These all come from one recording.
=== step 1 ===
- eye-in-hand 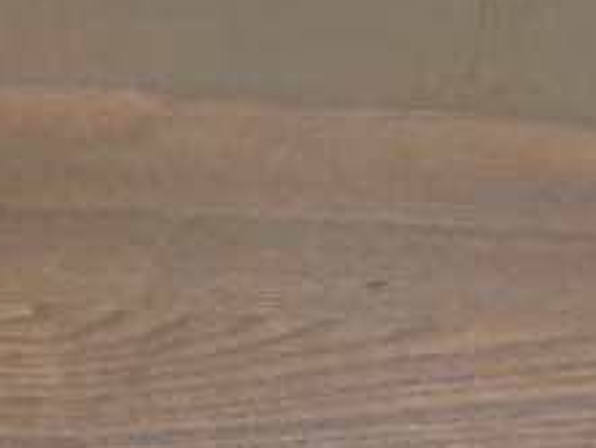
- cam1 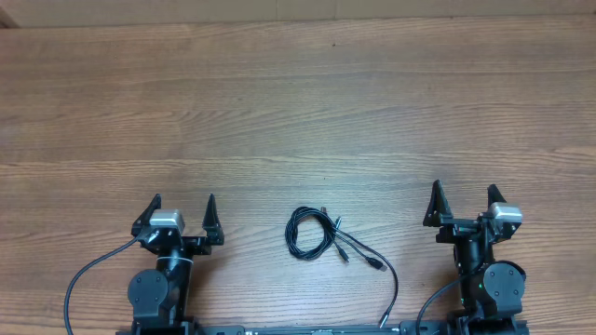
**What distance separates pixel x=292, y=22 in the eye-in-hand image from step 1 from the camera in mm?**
Looks like 596 mm.

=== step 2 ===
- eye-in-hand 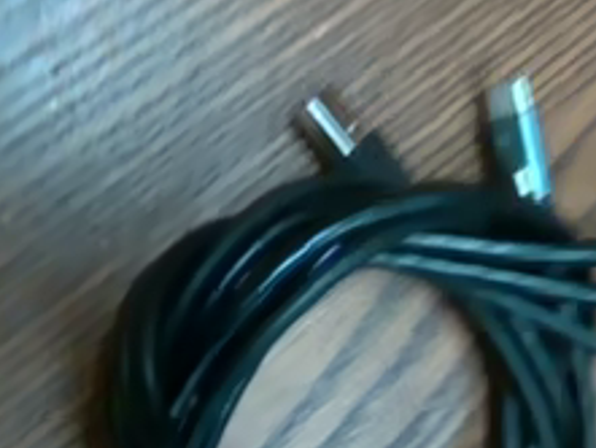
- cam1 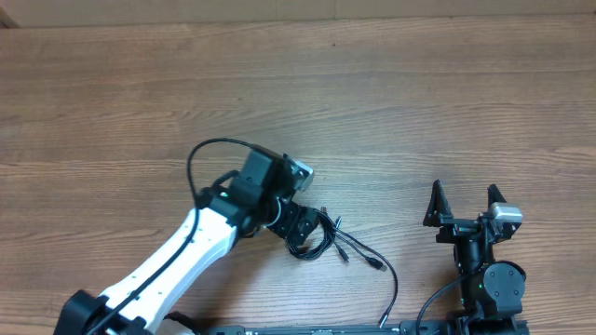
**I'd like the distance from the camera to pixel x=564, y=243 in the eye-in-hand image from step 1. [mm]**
Somewhere near 481 mm.

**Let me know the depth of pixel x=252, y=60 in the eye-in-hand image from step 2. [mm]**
Looks like 174 mm.

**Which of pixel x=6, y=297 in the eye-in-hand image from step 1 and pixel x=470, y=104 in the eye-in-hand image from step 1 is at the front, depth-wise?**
Looks like pixel x=6, y=297 in the eye-in-hand image from step 1.

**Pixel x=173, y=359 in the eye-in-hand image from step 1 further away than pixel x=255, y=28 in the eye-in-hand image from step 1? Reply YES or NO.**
NO

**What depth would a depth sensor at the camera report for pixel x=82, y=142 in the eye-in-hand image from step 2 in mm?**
It's about 165 mm away.

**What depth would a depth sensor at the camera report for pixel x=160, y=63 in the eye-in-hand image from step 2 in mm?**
Its depth is about 169 mm.

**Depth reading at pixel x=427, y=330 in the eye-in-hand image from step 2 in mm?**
Its depth is about 185 mm.

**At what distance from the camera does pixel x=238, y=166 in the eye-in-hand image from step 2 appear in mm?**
173 mm.

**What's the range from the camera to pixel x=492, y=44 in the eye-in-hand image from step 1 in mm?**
Roughly 609 mm.

